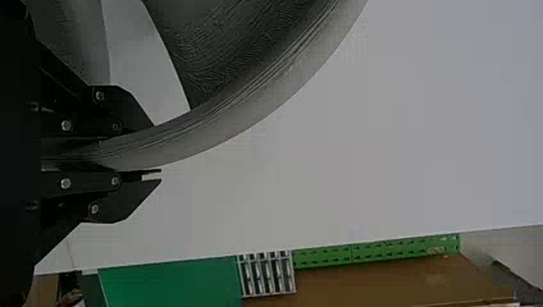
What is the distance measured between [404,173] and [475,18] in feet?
0.550

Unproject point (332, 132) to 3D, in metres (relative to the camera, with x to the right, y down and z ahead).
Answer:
(0.064, -0.025, 0.296)

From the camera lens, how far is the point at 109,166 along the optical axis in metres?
0.111

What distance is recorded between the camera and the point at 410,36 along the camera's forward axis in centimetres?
27.5

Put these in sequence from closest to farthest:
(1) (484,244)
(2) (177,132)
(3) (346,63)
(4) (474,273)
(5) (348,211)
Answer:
(2) (177,132) → (3) (346,63) → (5) (348,211) → (4) (474,273) → (1) (484,244)

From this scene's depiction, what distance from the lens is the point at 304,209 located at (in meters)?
0.314

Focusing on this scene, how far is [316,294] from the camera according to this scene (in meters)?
1.141

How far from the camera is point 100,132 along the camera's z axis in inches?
4.27

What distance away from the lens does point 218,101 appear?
9.8 cm

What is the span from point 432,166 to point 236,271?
0.987 m

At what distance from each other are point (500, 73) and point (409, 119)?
99 mm

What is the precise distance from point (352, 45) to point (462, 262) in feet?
4.372

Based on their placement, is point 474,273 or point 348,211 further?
point 474,273

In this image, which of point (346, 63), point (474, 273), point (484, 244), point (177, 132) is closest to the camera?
point (177, 132)

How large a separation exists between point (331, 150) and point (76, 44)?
0.235 m

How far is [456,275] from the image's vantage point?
1141mm

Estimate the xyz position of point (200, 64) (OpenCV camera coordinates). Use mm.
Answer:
(-32, -41, 123)

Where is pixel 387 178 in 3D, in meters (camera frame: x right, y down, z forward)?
(0.126, 0.025, 0.303)

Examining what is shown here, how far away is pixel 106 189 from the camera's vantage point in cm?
10.9

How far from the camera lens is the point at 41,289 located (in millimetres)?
707

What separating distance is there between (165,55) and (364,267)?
1270 mm

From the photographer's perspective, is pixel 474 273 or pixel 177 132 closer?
pixel 177 132

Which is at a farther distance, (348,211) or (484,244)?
(484,244)
